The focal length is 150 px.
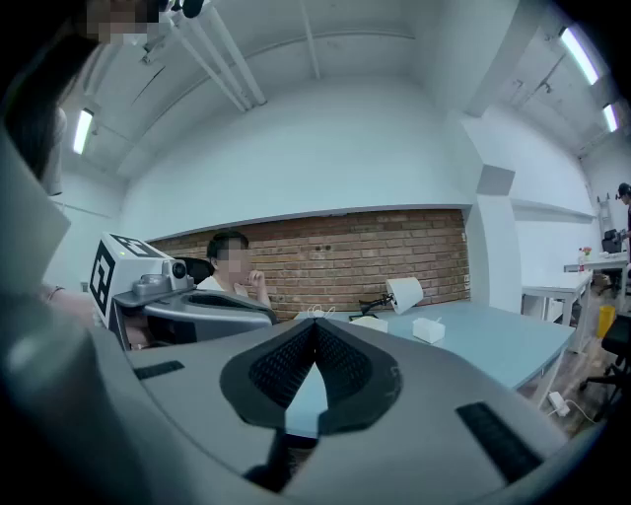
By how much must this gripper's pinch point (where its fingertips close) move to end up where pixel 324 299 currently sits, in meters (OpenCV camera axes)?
(0.064, 0.295, 0.866)

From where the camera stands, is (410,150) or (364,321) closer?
(364,321)

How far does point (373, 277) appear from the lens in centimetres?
93.1

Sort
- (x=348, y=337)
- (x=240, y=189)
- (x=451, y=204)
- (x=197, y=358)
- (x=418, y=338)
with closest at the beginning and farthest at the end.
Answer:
(x=197, y=358)
(x=348, y=337)
(x=418, y=338)
(x=451, y=204)
(x=240, y=189)

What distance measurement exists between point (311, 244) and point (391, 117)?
1204 millimetres

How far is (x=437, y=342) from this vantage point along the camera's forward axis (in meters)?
0.407

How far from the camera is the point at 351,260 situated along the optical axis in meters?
0.970

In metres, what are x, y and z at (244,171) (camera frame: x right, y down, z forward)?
(-0.587, -0.622, 1.068)

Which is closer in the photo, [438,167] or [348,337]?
[348,337]

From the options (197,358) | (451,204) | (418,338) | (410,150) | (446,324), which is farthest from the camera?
(410,150)

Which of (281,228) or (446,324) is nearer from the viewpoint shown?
(446,324)

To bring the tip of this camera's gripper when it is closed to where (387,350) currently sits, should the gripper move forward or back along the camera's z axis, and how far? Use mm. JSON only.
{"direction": "back", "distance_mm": 51}

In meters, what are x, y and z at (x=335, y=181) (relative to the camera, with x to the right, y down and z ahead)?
(0.125, -0.424, 0.913)

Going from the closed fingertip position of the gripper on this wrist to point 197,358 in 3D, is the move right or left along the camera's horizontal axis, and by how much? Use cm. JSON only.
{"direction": "left", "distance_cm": 4.0}

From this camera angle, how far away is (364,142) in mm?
908

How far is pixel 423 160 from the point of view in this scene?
2.678ft

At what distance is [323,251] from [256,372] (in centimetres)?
96.8

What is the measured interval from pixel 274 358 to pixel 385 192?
986 millimetres

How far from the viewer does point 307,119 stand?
101.9 cm

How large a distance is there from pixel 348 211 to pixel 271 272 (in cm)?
69.0

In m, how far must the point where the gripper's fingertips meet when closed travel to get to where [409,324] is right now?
0.769

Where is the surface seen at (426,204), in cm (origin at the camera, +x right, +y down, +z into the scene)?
(69.4, -27.1, 80.0)

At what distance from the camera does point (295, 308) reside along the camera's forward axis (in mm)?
1001

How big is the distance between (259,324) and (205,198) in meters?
1.482

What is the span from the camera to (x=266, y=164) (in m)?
1.031

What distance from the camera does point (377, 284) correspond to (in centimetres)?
92.0

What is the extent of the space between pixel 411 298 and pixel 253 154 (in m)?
1.514
